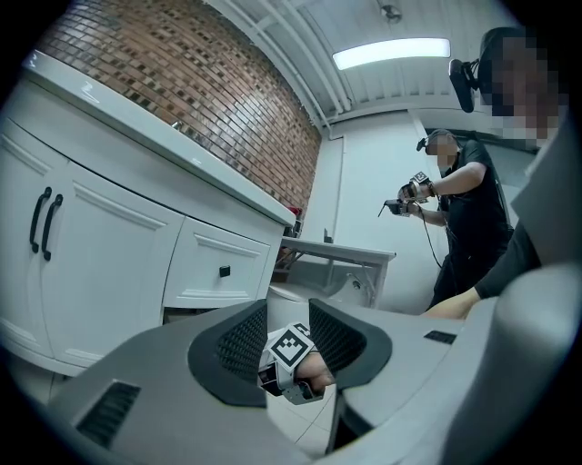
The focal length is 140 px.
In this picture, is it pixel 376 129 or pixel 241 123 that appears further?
pixel 376 129

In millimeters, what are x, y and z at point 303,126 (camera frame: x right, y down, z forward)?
(174, -1290, 1454)

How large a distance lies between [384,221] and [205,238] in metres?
1.290

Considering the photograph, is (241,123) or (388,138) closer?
(241,123)

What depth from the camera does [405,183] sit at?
3.377 feet

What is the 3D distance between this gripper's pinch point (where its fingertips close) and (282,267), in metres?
1.068

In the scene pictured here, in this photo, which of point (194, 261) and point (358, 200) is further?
point (358, 200)

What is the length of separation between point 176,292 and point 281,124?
4.936 ft

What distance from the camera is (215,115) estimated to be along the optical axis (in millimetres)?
661

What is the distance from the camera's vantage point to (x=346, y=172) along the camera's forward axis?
55.92 inches

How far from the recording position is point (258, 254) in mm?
446

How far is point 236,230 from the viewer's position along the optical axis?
379 mm

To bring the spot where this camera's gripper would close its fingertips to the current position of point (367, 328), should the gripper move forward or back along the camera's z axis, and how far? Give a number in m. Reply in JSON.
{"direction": "back", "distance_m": 0.053}

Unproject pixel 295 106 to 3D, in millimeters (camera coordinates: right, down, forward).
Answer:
(70, -1476, 1299)

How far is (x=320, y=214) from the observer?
144.7 centimetres

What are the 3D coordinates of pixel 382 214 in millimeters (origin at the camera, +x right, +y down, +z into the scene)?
(833, -142, 1086)

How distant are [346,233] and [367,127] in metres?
1.526

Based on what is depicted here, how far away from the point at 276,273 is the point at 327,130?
216.8 centimetres

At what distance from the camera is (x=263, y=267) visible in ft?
1.542

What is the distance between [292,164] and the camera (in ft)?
4.370

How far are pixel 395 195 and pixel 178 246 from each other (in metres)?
1.509

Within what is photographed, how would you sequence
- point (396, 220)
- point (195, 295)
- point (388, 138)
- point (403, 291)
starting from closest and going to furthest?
point (195, 295), point (403, 291), point (396, 220), point (388, 138)

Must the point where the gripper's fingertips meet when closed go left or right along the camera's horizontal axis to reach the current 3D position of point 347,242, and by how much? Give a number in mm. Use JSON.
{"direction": "right", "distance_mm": 525}

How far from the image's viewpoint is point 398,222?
98.6 centimetres

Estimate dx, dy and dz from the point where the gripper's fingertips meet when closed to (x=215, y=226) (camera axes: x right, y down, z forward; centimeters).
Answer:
(-20.2, -6.4, 22.3)

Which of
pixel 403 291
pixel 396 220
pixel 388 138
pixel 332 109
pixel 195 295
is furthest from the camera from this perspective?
pixel 332 109

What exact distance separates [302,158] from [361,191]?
0.750 m
